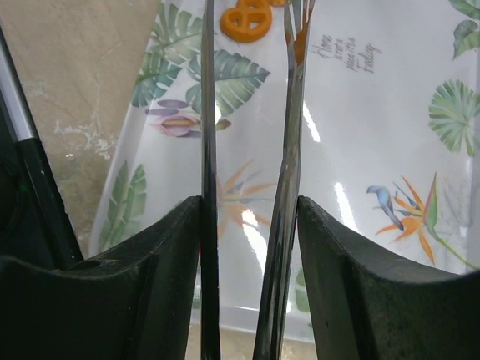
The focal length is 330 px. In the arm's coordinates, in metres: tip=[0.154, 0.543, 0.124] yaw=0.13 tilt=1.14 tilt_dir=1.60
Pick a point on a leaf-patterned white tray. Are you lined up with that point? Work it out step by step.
Leaf-patterned white tray: at (401, 107)
Where the gripper would land if lowered vertically: (224, 221)
Offset right in the picture ≈ 0.152 m
Offset up in the picture ≈ 0.100 m
Picture right, in the arm's axes = (cos(yaw), sin(yaw)) = (cos(0.13), sin(0.13)) = (0.992, 0.130)
Picture up, in the arm's axes = (-sin(yaw), cos(yaw)) = (-0.130, 0.992)
Move = offset right × picture right + offset up × picture up = 0.152 × (0.992, 0.130) + 0.100 × (-0.130, 0.992) = (0.138, 0.119) m
New position = tip + move = (0.154, 0.543) + (0.138, 0.119) = (0.292, 0.662) m
Length of the move = √(0.138² + 0.119²) = 0.182 m
Lined up (within 0.02 m)? 0.182 ≥ 0.02, so no
